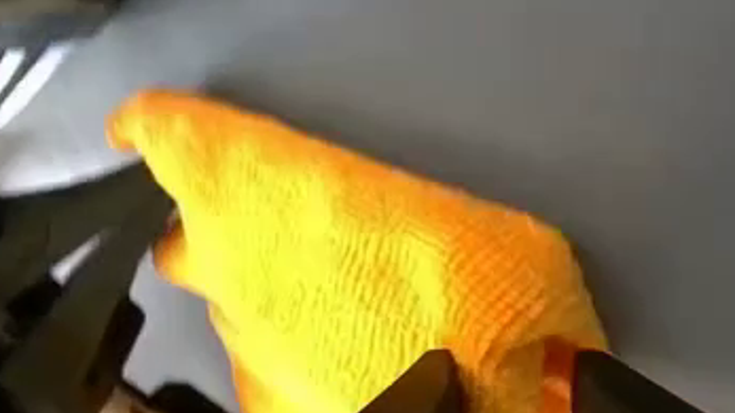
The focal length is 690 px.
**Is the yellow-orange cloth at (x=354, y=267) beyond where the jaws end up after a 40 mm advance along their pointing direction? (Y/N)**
N

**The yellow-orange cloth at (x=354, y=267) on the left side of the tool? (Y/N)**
Y

